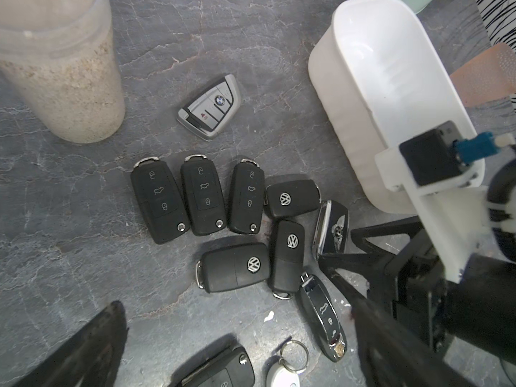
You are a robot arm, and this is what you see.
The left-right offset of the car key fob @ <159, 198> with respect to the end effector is 6.6 cm left.
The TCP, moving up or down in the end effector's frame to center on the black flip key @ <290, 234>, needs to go 6.8 cm down.
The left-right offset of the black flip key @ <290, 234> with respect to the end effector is 5.1 cm right.
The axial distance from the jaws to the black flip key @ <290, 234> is 12.5 cm.
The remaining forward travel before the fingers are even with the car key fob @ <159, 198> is 10.7 cm.
